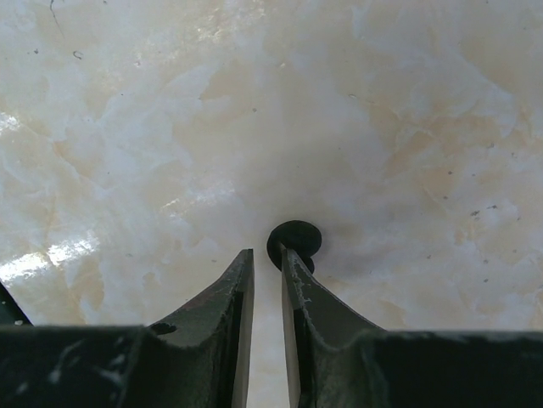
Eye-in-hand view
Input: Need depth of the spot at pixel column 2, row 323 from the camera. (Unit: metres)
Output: 0.188 m, roughly.
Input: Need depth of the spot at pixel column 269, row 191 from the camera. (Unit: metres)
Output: 0.155 m, roughly.
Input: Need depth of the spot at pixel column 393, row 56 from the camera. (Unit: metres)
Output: 0.132 m, roughly.
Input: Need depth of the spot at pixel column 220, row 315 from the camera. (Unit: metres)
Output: 0.082 m, roughly.
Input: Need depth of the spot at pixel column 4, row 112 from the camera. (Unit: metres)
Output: 0.149 m, roughly.
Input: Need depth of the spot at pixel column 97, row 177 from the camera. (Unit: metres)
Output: 0.157 m, roughly.
